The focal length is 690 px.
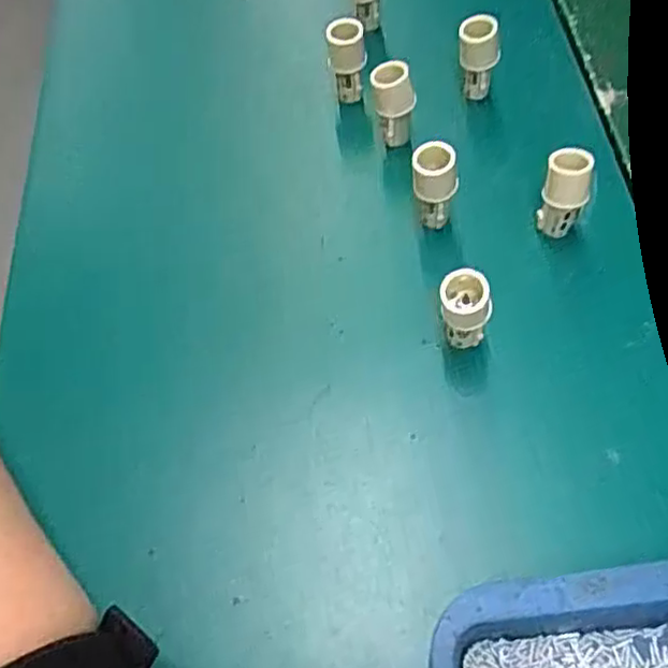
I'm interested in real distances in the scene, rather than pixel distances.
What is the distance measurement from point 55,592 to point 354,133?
0.28m

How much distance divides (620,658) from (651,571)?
33 mm

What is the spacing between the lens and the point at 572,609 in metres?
0.23

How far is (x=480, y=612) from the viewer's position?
227 millimetres

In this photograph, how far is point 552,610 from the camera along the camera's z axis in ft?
0.74

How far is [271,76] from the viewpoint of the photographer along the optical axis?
1.546 ft

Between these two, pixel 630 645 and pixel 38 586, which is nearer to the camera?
pixel 38 586

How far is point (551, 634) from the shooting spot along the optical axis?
0.785 feet

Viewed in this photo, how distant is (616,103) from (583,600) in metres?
0.25

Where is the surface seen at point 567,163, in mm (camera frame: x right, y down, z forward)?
(101, -74, 300)

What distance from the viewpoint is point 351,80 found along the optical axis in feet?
1.20

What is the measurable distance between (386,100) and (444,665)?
0.812 ft

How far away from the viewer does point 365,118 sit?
384 mm

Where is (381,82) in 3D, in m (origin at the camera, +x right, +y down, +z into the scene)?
(0.023, -0.120, 0.332)

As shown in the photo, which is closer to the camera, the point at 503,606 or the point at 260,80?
the point at 503,606

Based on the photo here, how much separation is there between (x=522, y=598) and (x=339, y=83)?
26.9 cm

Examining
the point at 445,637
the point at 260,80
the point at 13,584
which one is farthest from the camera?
the point at 260,80

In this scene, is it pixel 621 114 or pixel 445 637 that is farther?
pixel 621 114

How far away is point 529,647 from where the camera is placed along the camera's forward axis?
0.776 ft

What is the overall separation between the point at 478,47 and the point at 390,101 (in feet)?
0.17

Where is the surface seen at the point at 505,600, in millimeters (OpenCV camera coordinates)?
(56, 88, 229)

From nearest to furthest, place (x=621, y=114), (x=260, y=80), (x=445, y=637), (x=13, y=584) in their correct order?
(x=13, y=584) → (x=445, y=637) → (x=621, y=114) → (x=260, y=80)

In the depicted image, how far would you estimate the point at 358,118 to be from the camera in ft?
1.26
